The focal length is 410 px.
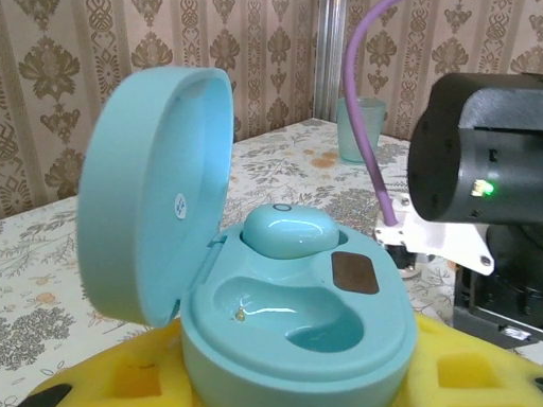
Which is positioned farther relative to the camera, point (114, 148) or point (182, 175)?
point (182, 175)

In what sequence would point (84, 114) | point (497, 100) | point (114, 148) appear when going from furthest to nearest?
point (84, 114), point (497, 100), point (114, 148)

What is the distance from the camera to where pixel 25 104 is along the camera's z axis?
0.490 meters

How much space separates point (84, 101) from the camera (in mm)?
540

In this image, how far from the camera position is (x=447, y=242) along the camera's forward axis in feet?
0.837

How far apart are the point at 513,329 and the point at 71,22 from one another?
54.8 cm

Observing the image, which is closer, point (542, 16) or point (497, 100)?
point (497, 100)

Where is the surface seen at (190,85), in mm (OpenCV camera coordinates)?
(-14, -20, 70)

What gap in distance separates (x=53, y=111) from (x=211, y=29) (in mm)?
276

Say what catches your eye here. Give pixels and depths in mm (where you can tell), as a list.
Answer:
- light blue charging case (301, 321): 72 mm
- lid (153, 205)

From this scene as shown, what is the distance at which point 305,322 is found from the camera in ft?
0.236

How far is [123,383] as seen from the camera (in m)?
0.069

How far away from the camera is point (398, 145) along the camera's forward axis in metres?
0.757

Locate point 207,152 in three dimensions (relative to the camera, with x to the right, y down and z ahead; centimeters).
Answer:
(-1.5, -1.2, 9.7)

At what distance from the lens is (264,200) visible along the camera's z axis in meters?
0.550

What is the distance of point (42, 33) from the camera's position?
0.478 m

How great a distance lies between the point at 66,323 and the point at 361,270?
1.100ft

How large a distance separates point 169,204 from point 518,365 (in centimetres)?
6.5
